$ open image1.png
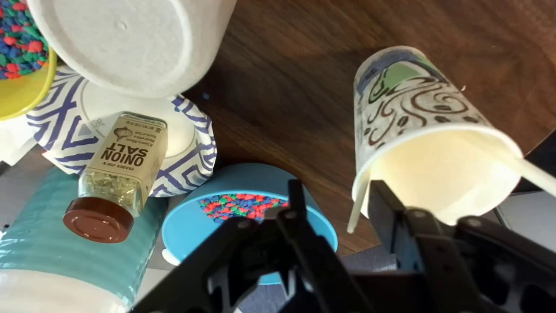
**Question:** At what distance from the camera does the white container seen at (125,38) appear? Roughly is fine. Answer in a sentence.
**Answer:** The white container seen at (125,38) has a depth from the camera of 6 in.

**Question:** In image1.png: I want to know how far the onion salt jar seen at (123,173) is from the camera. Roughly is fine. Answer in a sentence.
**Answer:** Looking through the camera, the onion salt jar seen at (123,173) is about 10 in away.

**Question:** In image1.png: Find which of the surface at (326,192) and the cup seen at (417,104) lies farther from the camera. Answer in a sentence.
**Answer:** Given the surface at (326,192) and the cup seen at (417,104), the farther one from the lens is the surface at (326,192).

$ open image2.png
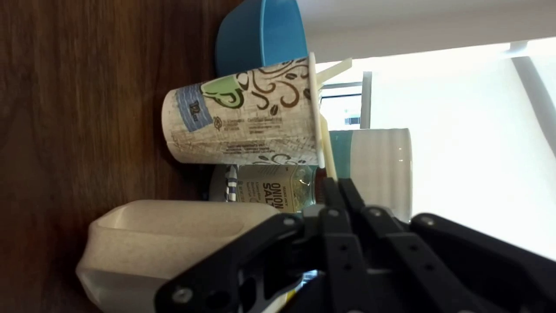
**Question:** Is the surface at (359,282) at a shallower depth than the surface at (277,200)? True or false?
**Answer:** true

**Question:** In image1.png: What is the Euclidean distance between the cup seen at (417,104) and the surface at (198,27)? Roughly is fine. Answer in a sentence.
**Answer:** The cup seen at (417,104) and the surface at (198,27) sit about 5 in from each other.

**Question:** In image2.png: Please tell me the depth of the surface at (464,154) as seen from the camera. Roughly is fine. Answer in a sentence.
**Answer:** The picture puts the surface at (464,154) at a depth of 47 in.

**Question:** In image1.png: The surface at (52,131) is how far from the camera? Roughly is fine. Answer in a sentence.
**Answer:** The surface at (52,131) sits 11 in from the camera.

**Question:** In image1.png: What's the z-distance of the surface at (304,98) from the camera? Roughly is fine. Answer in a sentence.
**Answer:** The camera sees the surface at (304,98) at a depth of 11 in.

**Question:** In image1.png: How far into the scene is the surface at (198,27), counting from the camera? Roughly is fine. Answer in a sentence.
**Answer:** The estimated depth of the surface at (198,27) from the camera is 5 in.

